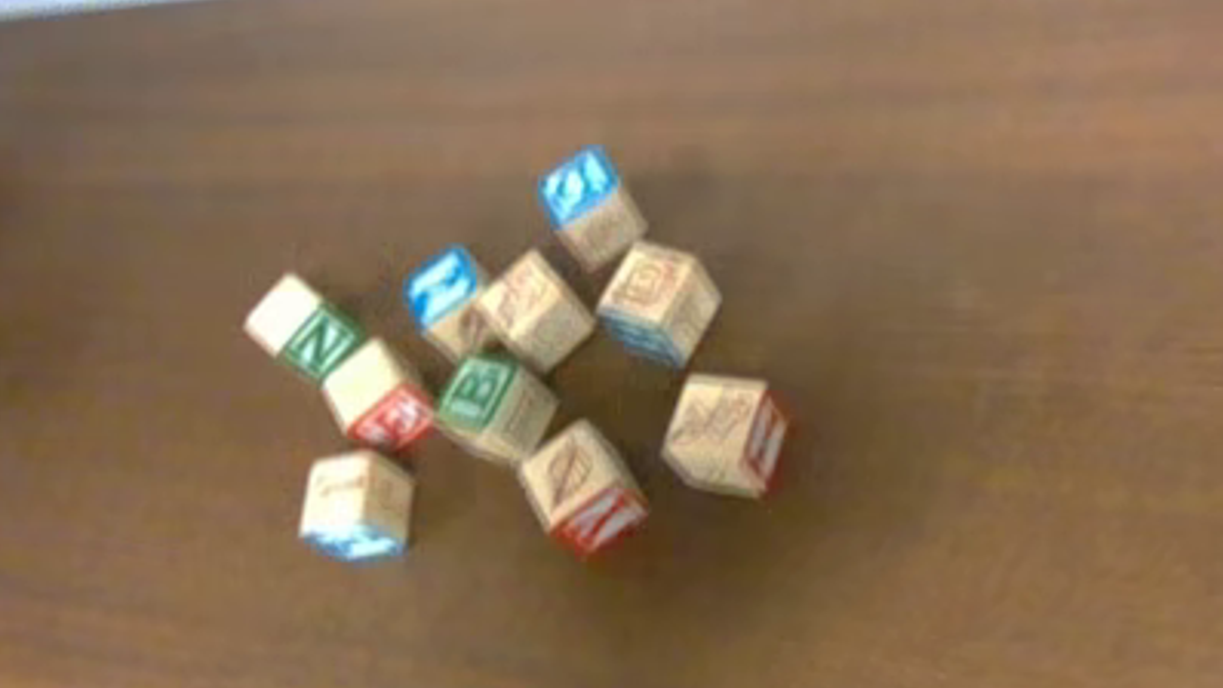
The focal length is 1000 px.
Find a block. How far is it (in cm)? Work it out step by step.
Pixel: (582, 496)
Edge pixels: (549, 442), (611, 541)
Apparent size = sqrt((611 - 549)^2 + (541 - 442)^2) = 117 px
Actual size ≈ 4.3 cm
Distance from the camera = focal length * actual size / apparent size = 1000 * 4.3 / 117 = 36.8 cm
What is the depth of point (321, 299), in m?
0.447
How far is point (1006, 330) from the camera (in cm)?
36.1
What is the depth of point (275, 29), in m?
0.600
